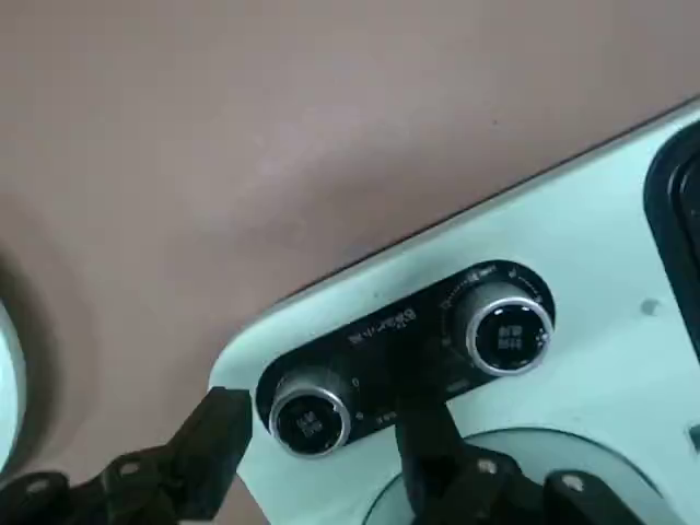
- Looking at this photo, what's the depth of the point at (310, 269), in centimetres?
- about 22.7 centimetres
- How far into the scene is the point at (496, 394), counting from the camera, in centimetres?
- about 18.1 centimetres
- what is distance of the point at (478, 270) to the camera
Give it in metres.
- about 0.170 metres
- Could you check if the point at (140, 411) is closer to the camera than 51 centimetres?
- yes
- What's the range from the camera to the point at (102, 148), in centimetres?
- about 21.7 centimetres
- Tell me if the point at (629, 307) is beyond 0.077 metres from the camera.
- yes
